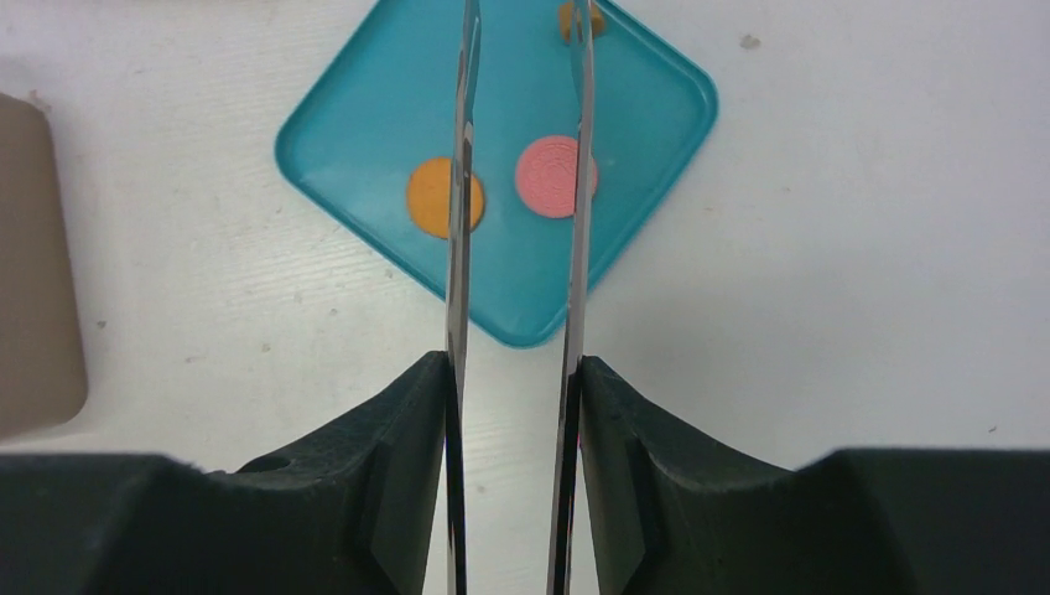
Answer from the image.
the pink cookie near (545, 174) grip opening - 3.2 cm
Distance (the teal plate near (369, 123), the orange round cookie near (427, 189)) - 5.1 cm
